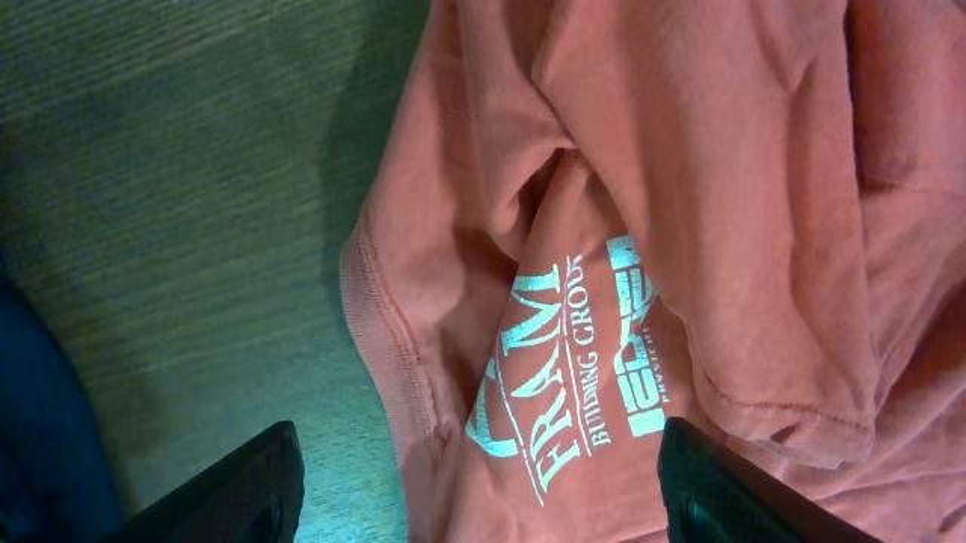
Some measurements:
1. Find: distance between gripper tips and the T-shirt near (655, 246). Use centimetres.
about 8.5cm
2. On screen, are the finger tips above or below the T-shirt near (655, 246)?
below
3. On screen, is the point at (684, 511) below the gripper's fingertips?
yes
